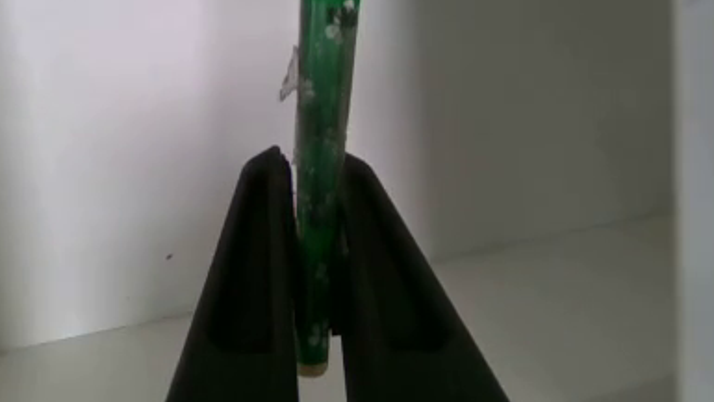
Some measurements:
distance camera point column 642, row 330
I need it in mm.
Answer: about 217 mm
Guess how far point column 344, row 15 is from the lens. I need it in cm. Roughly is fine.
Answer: about 9 cm
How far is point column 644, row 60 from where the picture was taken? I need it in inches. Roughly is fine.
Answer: about 13 in
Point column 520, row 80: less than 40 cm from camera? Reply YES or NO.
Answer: YES
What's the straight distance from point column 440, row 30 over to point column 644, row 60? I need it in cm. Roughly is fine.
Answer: about 11 cm
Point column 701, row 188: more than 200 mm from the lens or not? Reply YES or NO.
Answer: NO
